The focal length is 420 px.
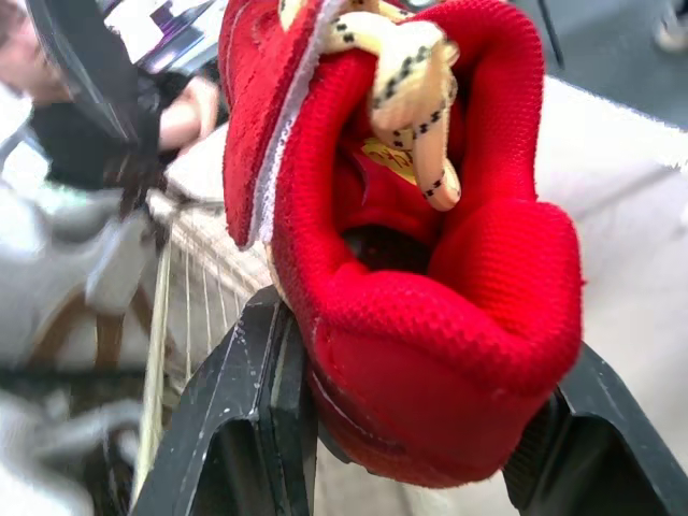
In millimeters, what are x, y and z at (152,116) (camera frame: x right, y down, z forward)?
(-91, -63, 197)

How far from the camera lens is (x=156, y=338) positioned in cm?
17.9

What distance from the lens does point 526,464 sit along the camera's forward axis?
2.60 inches

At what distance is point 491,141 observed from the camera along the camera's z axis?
64 mm

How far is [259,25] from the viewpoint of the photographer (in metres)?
0.07

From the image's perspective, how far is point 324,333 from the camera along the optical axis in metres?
0.06

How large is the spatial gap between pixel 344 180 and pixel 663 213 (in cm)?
24.9

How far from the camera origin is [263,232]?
0.199ft

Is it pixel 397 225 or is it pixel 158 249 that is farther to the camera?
pixel 158 249

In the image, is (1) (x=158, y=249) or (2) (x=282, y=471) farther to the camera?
(1) (x=158, y=249)

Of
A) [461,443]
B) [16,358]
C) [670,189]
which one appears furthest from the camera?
[670,189]

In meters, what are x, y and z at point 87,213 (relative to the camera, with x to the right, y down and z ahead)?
(-0.104, -0.016, 0.168)

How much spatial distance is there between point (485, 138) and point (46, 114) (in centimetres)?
20.0

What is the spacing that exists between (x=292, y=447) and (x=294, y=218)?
32 millimetres

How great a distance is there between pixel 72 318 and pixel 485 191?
154mm

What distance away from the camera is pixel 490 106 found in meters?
0.06

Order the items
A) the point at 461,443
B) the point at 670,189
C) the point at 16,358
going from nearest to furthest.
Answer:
the point at 461,443 → the point at 16,358 → the point at 670,189

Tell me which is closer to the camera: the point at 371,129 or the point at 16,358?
the point at 371,129

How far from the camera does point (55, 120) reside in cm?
18.4

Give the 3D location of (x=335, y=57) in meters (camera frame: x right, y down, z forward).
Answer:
(-0.002, -0.028, 0.060)

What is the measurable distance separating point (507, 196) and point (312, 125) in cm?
2.9

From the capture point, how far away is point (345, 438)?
67mm

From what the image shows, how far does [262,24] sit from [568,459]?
0.274 feet
